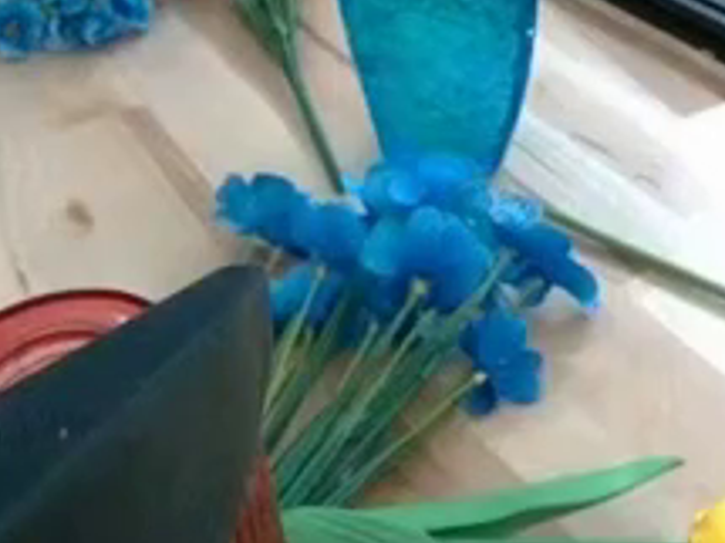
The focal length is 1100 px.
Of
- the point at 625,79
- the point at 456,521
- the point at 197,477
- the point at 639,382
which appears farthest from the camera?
the point at 625,79

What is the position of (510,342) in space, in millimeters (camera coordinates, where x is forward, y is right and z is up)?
(320, 44, -20)

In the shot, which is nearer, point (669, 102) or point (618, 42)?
point (669, 102)

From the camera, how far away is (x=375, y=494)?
0.305m

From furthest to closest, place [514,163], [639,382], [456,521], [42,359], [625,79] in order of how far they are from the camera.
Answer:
[625,79] > [514,163] > [639,382] > [456,521] > [42,359]

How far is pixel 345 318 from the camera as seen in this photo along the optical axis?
13.47 inches

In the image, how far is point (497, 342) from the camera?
1.051ft

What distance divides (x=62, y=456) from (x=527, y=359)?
25.7cm

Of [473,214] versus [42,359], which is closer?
[42,359]

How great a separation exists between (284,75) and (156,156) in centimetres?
7.7

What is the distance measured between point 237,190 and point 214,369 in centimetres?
29.6

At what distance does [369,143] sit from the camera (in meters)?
0.450

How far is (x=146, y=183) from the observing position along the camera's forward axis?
0.443 m

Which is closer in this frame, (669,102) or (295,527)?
(295,527)

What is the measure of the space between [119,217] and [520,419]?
182mm

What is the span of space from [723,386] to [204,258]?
18.4 centimetres

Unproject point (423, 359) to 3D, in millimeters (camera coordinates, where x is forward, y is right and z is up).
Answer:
(322, 18, -25)

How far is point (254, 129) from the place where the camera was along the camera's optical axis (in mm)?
469

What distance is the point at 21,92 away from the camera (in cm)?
51.3

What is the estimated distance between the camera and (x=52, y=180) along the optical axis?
1.483 feet

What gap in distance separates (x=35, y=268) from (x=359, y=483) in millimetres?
168

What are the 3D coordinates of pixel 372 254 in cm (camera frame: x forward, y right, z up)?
(32.5, 0.4, 0.5)

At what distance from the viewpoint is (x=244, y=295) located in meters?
0.101
